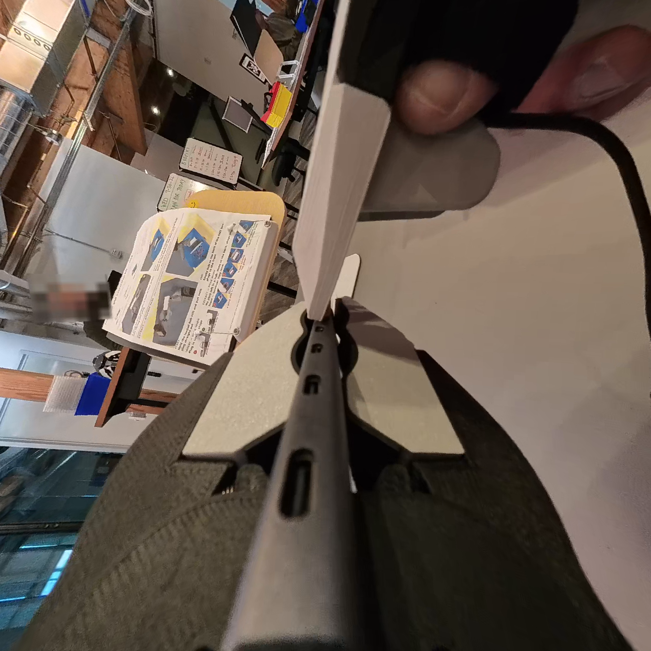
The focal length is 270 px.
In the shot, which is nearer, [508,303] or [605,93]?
[605,93]

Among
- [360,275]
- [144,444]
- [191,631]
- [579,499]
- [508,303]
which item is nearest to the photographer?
[191,631]

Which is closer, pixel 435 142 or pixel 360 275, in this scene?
pixel 435 142

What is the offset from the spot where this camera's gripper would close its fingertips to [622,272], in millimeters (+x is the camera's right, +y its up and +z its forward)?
(203, 26, 45)

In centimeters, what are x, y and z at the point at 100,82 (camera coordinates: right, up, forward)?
(-315.5, 341.2, 383.6)

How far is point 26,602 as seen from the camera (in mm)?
3597

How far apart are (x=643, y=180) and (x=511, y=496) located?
0.266 meters

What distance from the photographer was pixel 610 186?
8.13 inches

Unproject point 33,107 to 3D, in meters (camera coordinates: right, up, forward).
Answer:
(-2.673, 1.992, 2.497)

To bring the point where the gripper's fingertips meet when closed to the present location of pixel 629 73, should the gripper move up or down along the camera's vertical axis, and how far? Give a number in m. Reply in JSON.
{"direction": "up", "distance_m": 0.060}

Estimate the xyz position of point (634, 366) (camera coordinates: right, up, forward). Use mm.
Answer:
(193, -25, 171)

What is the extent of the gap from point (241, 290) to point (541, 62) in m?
0.436

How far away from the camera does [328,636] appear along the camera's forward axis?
3.7 cm

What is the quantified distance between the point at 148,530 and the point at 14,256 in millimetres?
4952

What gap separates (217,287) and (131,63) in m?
6.559

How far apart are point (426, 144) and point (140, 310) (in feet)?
1.936

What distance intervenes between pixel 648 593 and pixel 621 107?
23.2 centimetres

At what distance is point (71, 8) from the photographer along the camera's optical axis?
8.251 ft

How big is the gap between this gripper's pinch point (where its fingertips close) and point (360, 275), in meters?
0.373

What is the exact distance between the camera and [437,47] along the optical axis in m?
0.061

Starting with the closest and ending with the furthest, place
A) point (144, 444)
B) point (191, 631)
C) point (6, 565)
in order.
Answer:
1. point (191, 631)
2. point (144, 444)
3. point (6, 565)

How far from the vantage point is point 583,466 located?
0.179m

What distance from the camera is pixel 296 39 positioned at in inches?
109.95

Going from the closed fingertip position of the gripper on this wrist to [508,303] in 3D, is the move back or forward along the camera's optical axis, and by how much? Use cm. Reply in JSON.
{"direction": "forward", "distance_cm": 10.8}

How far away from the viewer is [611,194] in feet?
0.671

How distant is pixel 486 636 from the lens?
0.037 metres

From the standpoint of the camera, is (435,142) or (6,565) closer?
(435,142)
